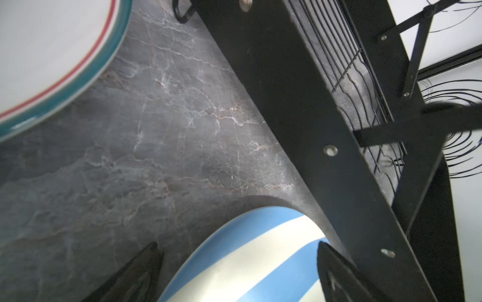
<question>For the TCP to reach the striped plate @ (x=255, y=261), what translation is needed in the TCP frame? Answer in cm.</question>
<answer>1.3 cm to the right / 3.7 cm down / 1.8 cm forward</answer>
